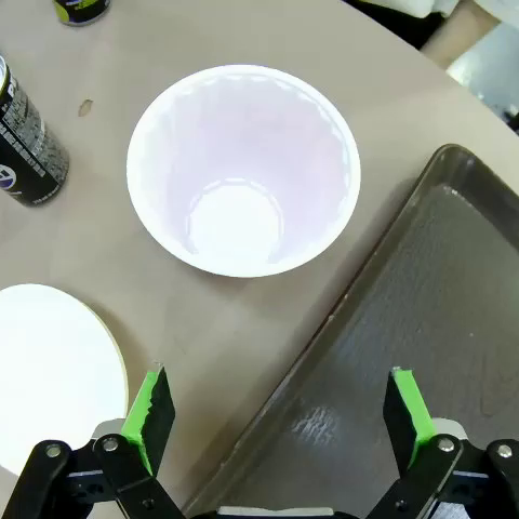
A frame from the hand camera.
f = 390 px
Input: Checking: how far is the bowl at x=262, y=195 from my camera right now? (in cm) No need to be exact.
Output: Maybe 26 centimetres.
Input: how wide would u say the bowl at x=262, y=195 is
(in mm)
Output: The bowl at x=262, y=195: about 98 millimetres.
